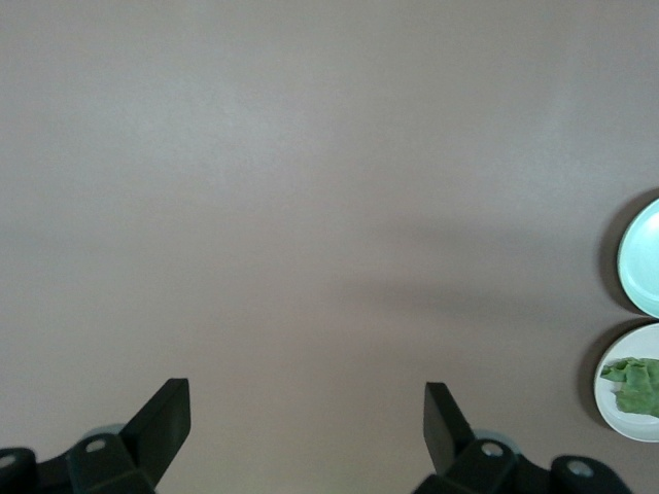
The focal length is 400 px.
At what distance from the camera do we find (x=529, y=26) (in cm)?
53.9

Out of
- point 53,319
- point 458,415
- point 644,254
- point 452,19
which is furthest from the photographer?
point 53,319

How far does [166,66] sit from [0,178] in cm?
29.9

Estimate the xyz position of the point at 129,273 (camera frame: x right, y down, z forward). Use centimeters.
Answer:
(-31.1, 3.3, 60.6)

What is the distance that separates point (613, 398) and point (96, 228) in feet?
2.739

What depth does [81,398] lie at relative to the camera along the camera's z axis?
64.5 centimetres

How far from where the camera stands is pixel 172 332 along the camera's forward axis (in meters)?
0.623

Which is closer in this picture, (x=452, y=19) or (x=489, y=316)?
(x=452, y=19)

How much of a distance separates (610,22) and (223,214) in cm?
59.7

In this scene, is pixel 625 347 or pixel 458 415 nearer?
pixel 458 415

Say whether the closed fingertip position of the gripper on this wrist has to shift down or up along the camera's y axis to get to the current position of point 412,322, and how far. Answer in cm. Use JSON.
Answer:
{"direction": "down", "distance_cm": 4.7}

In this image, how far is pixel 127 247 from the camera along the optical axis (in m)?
0.599

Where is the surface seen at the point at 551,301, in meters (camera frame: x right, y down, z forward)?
(0.335, 0.076, 0.607)

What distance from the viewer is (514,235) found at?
0.589 m

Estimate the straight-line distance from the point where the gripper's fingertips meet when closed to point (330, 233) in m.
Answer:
0.436

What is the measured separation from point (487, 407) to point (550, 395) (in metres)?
0.101

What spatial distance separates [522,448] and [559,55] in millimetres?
605

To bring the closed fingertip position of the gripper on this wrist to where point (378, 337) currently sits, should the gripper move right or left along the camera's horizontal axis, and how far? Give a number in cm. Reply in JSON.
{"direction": "right", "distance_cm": 8.1}

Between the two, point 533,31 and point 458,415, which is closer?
point 458,415

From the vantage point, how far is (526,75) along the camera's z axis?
550 mm

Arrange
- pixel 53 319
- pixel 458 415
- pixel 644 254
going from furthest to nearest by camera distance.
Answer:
1. pixel 53 319
2. pixel 644 254
3. pixel 458 415

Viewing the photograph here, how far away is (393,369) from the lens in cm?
62.9

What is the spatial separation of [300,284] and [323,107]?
25.9cm

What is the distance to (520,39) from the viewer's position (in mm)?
542

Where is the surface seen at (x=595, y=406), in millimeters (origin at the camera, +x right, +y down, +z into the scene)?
(423, 249, 637)

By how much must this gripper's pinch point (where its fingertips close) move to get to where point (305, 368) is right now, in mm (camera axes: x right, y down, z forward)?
(-33, 124, 466)

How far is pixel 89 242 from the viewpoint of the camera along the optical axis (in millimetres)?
599
